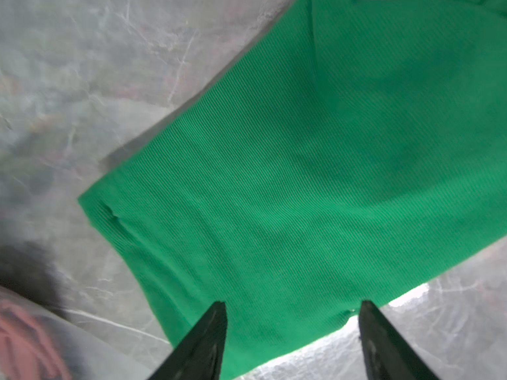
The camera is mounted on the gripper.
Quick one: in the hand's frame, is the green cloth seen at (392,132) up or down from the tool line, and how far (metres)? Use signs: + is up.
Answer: 0.056
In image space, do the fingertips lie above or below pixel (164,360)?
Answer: above
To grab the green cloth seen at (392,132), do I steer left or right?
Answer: right
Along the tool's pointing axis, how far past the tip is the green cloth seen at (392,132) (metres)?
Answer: 0.073
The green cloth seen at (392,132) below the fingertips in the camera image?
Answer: no
